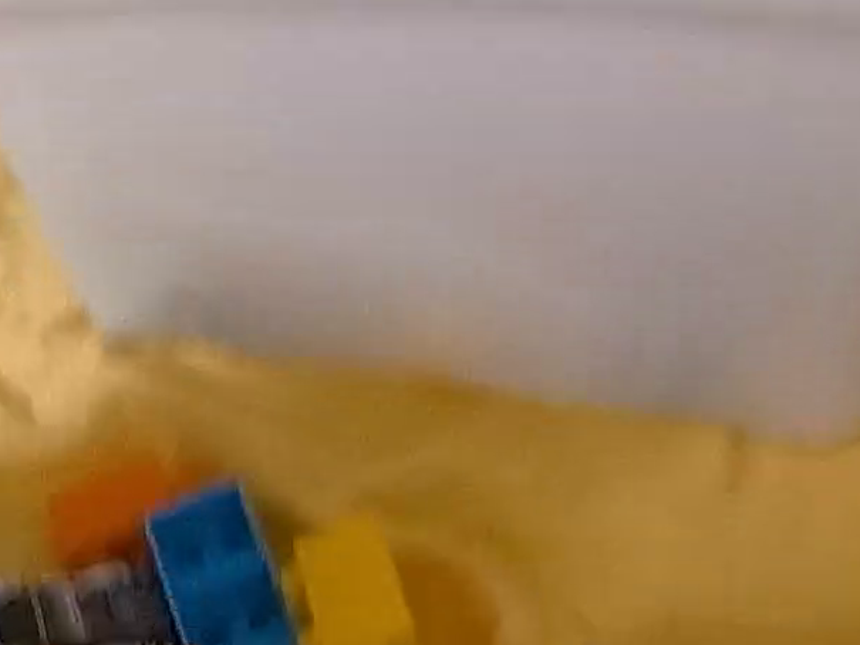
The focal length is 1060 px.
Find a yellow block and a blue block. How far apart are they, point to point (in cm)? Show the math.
Yellow block: pixel (354, 590), depth ≈ 21.0 cm
Blue block: pixel (219, 590), depth ≈ 22.4 cm
Offset across the image ≈ 3.0 cm
Depth offset = 22.4 − 21.0 = 1.4 cm
Distance = √(offset across the image² + depth offset²) = √(3.0² + 1.4²) = 3.3 cm
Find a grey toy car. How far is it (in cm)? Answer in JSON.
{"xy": [36, 620], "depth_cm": 21.8}
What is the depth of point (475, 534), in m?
0.24
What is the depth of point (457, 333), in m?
0.26
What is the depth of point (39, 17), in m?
0.22
